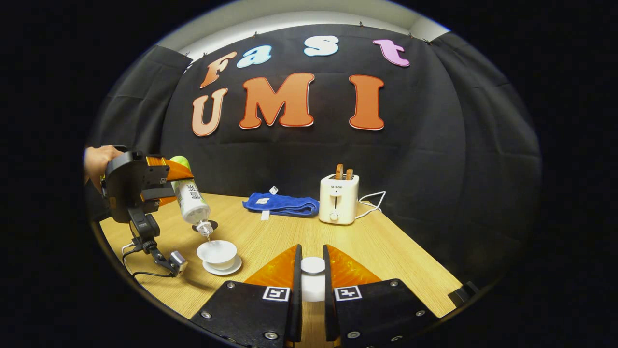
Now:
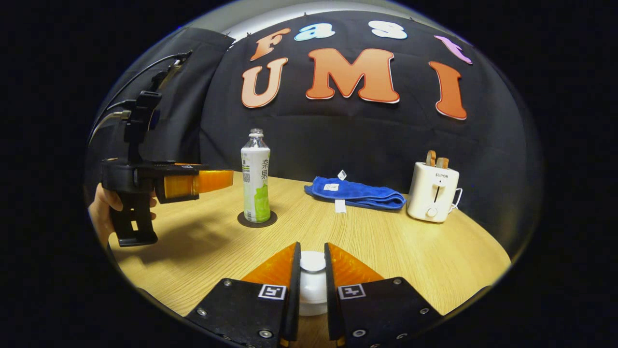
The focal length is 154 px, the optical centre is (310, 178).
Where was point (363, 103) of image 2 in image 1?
[284, 129]
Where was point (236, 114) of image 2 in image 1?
[188, 141]
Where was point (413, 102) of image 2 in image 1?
[327, 121]
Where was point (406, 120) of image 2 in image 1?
[320, 139]
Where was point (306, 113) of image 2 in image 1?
[241, 141]
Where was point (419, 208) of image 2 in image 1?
[324, 214]
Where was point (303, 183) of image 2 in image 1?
[243, 199]
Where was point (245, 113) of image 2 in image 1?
[195, 140]
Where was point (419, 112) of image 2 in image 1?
[333, 130]
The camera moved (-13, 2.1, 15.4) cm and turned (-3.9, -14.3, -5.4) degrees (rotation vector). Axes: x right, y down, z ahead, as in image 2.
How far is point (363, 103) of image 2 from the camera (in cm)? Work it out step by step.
Match in image 1: (284, 129)
Lens distortion: too large to triangulate
Estimated depth ≈ 49.6 cm
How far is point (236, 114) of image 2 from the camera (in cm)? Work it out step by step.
Match in image 1: (188, 141)
Lens distortion: too large to triangulate
Estimated depth ≈ 71.9 cm
